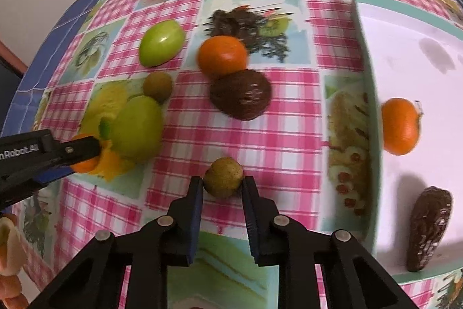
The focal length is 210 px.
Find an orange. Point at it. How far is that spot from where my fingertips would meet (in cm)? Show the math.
Where the fingertips would meet: pixel (221, 186), depth ≈ 12.9 cm
Orange: pixel (221, 56), depth ≈ 13.4 cm
Ahead = object depth - fingertip depth = 13.4 - 12.9 = 0.5 cm
Right of the fingertips ≈ 0.0 cm
Down from the fingertips ≈ -8.7 cm
Distance = √(ahead² + right² + down²) = √(0.5² + 0.0² + (-8.7)²) = 8.7 cm
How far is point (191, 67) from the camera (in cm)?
17.9
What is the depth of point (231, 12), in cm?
14.8
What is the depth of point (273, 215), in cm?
8.2
